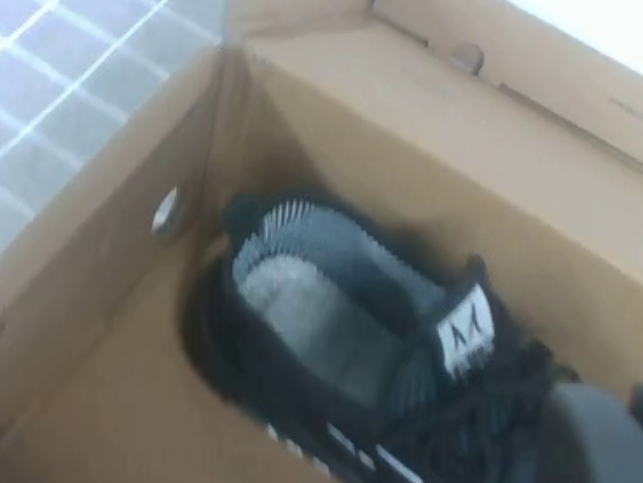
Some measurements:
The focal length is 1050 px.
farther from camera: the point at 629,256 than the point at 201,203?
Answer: No.
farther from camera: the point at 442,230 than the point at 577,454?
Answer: Yes.
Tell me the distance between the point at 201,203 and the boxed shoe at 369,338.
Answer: 4.8in.
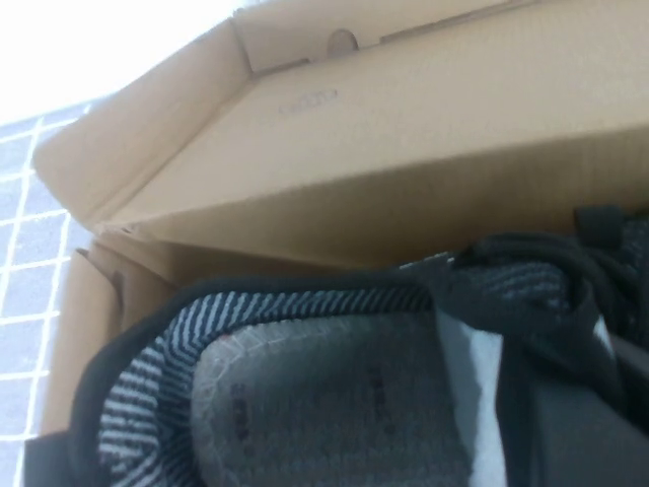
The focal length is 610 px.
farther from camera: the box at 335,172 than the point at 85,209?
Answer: No.
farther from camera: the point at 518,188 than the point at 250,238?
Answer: No.
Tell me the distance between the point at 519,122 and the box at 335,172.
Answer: 2.4in.
